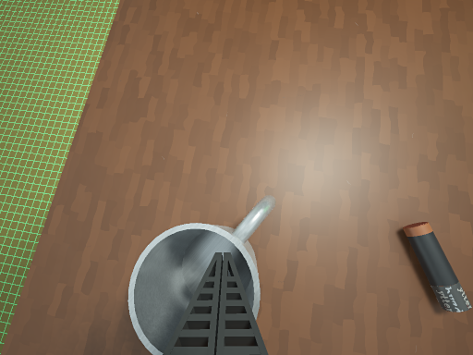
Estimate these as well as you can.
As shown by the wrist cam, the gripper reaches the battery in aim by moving down.
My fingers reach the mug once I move 4 cm left, 7 cm down and 4 cm forward.
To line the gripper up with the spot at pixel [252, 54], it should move 2 cm right and 9 cm up.
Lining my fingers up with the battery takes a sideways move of 16 cm right.
